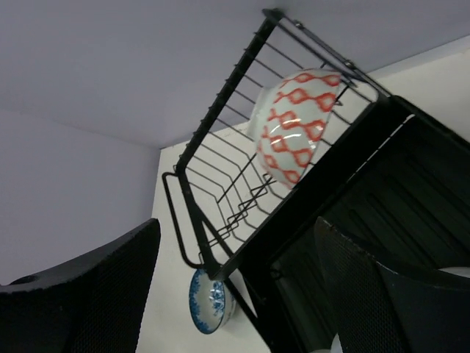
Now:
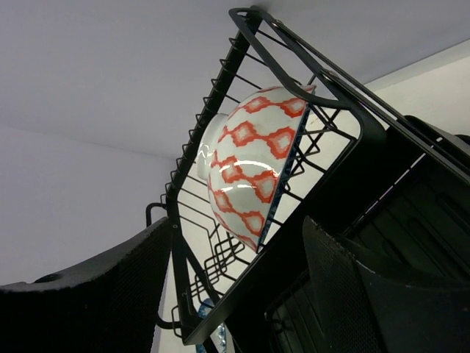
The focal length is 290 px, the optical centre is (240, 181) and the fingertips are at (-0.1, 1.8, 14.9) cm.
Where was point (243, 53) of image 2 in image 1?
[263, 42]
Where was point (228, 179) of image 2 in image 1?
[286, 126]
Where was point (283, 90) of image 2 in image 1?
[318, 70]
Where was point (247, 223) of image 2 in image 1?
[297, 159]
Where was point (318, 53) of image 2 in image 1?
[331, 48]
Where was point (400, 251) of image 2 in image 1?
[380, 201]
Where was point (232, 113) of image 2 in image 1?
[282, 84]
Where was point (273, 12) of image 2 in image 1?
[290, 15]
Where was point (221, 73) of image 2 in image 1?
[242, 59]
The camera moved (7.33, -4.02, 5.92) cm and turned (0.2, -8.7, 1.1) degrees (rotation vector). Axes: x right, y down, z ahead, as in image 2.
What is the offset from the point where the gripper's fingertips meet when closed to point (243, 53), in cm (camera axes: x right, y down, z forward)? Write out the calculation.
Same point in image 1: (263, 42)
Lens distortion: small
Corrected for the turn = (263, 42) rotated by (-0.2, 8.7, -1.1) degrees = (305, 39)
Parallax in x = 305 − 243 = 62 px
Pixels from centre = 305 − 240 = 65 px
Depth = (focal length × move right − pixels from centre × move ahead) ÷ parallax = (290 × 7.33 − 65 × 5.92) ÷ 62 = (2125.7 − 384.8) ÷ 62 = 1740.9 ÷ 62 = 28.1 cm
Right of the camera = (x − centre x) × depth ÷ focal length = (243 − 240) × 28.1 ÷ 290 = 0.3 cm
Down from the camera = (y − centre y) × depth ÷ focal length = (53 − 181) × 28.1 ÷ 290 = -12.4 cm
Offset = (right, down, depth) − fingertips = (0.3, -12.4, 28.1) − (-0.1, 1.8, 14.9) = (0.4, -14.2, 13.2) cm
Between the fingers? no
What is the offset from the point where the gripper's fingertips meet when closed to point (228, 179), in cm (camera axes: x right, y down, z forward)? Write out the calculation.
Same point in image 1: (286, 126)
Lens distortion: small
Corrected for the turn = (286, 126) rotated by (-0.2, 8.7, -1.1) degrees = (331, 124)
Parallax in x = 331 − 228 = 103 px
Pixels from centre = 331 − 240 = 91 px
Depth = (focal length × move right − pixels from centre × move ahead) ÷ parallax = (290 × 7.33 − 91 × 5.92) ÷ 103 = (2125.7 − 538.72) ÷ 103 = 1586.98 ÷ 103 = 15.4 cm
Right of the camera = (x − centre x) × depth ÷ focal length = (228 − 240) × 15.4 ÷ 290 = -0.6 cm
Down from the camera = (y − centre y) × depth ÷ focal length = (179 − 181) × 15.4 ÷ 290 = -0.1 cm
Offset = (right, down, depth) − fingertips = (-0.6, -0.1, 15.4) − (-0.1, 1.8, 14.9) = (-0.5, -1.9, 0.5) cm
Between the fingers? no
